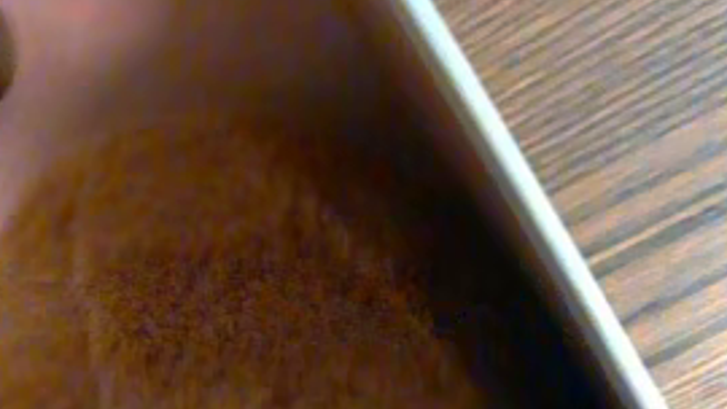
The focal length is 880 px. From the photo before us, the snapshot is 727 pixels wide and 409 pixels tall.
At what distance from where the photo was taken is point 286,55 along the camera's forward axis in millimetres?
145

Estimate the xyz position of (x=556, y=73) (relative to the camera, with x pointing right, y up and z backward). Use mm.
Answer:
(32, 22, -154)

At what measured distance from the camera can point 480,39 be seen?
152 millimetres

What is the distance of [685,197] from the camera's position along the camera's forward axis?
0.158 meters

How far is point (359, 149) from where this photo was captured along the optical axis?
0.147 meters

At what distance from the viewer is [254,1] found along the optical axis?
144 mm

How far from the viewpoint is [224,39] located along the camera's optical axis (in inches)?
5.71

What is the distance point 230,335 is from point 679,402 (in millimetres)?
105

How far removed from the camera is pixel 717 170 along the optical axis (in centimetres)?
15.7

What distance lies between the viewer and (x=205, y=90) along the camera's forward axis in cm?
14.6

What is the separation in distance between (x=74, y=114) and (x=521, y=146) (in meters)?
0.077

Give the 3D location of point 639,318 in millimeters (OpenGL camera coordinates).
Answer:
(49, -21, -161)

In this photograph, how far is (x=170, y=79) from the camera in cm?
14.5

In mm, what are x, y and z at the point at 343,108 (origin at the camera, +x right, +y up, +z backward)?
(-4, 16, -146)
